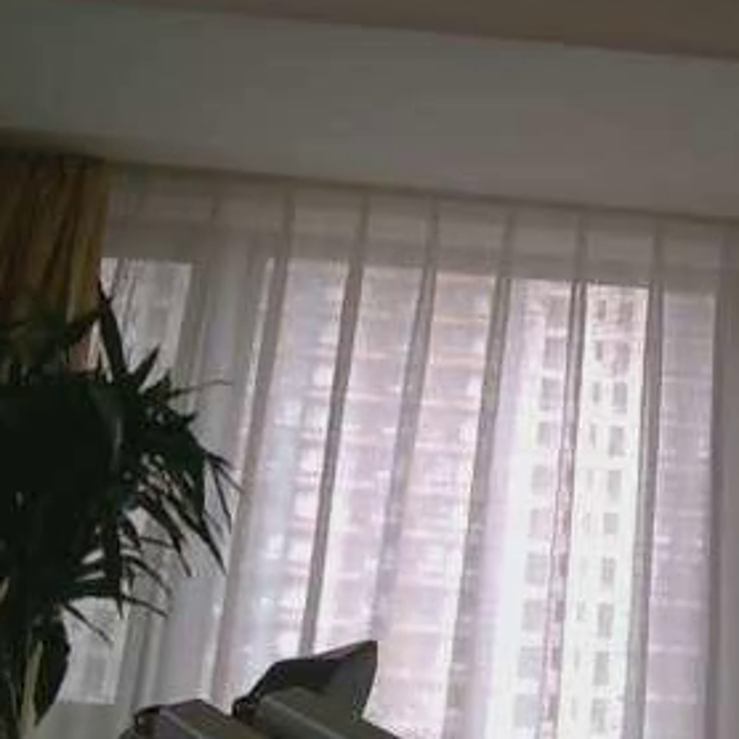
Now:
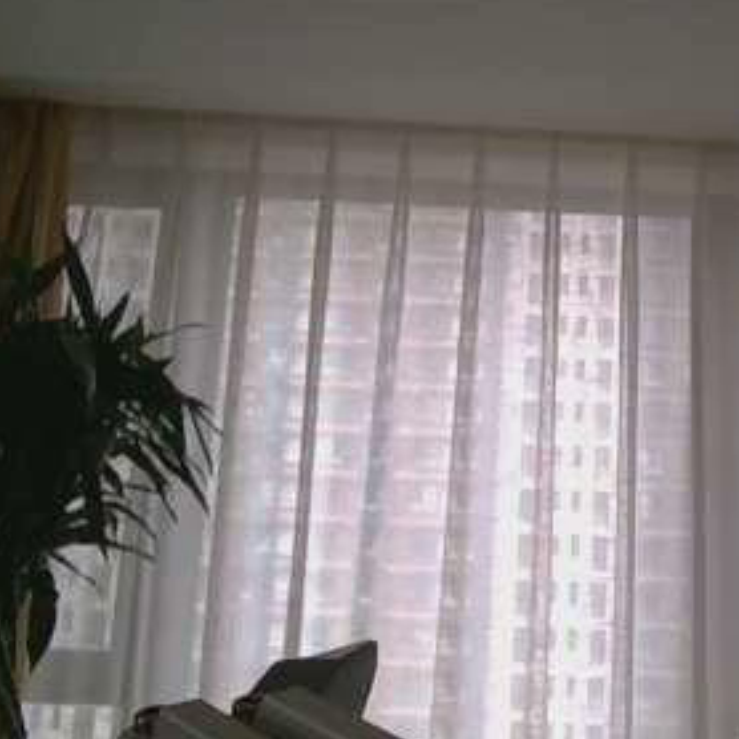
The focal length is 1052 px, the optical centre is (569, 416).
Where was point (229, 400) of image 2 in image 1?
[249, 456]
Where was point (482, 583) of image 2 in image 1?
[486, 646]
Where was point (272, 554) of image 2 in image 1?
[279, 609]
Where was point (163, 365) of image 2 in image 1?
[187, 421]
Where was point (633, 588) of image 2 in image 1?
[645, 659]
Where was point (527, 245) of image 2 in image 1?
[550, 312]
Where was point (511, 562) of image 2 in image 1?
[516, 626]
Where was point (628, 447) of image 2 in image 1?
[645, 516]
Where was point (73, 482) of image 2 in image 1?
[91, 534]
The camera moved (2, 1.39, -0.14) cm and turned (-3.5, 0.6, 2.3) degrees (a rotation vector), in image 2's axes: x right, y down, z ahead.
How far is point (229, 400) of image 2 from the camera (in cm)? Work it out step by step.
Match in image 1: (249, 456)
Lens distortion: small
With the camera's turn undone = (249, 456) rotated by (3.5, -0.6, -2.3) degrees = (238, 405)
Disparity in x = 238 - 229 = 9 px, too small to triangulate
Depth by eye ≈ 245.0 cm
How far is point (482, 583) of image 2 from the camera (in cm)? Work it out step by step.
Match in image 1: (486, 646)
Lens distortion: small
With the camera's turn undone = (486, 646) rotated by (3.5, -0.6, -2.3) degrees = (484, 583)
Disparity in x = 484 - 482 = 2 px, too small to triangulate
Depth by eye ≈ 239.7 cm
